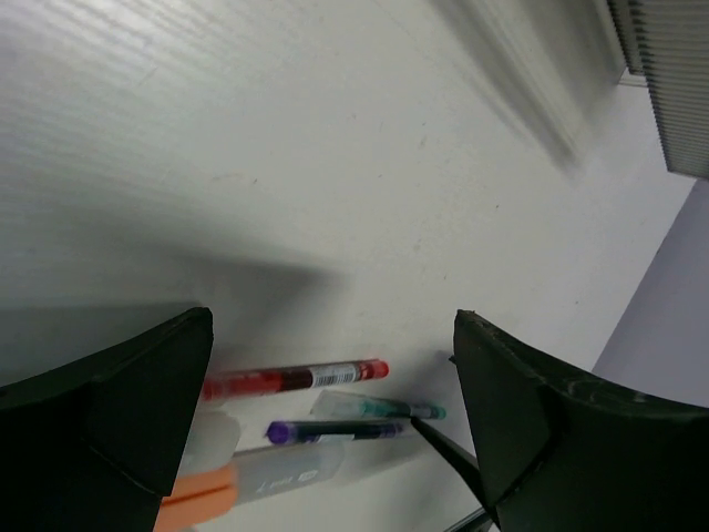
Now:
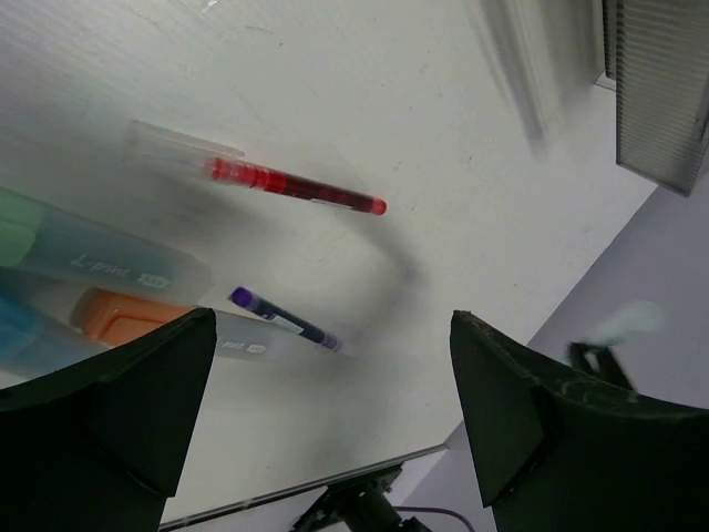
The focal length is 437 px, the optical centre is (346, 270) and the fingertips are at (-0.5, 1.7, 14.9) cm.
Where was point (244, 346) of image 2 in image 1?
[293, 478]
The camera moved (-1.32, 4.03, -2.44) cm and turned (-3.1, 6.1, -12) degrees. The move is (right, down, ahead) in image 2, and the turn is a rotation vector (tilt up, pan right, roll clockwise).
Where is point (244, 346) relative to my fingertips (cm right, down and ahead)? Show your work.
In image 1: (293, 478)
Lens distortion: small
Without the rotation = (293, 478) rotated by (3.1, -6.1, 12) degrees = (207, 434)
Disparity in y = 434 − 346 = 88 px
Pixels from centre = 434 − 270 = 164 px
Depth = (focal length × move down − pixels from centre × move ahead) / disparity = (437 × 4.03 − 164 × (-2.44)) / 88 = (1761.11 − (-400.16)) / 88 = 2161.27 / 88 = 24.6 cm
Right of the camera = (x − centre x) × depth / focal length = (244 − 346) × 24.6 / 437 = -5.7 cm
Down from the camera = (y − centre y) × depth / focal length = (346 − 270) × 24.6 / 437 = 4.3 cm
From the fingertips = (right, down, depth) − fingertips = (-5.7, 4.3, 24.6) − (-0.5, 1.7, 14.9) = (-5.2, 2.6, 9.7) cm
Between the fingers? no
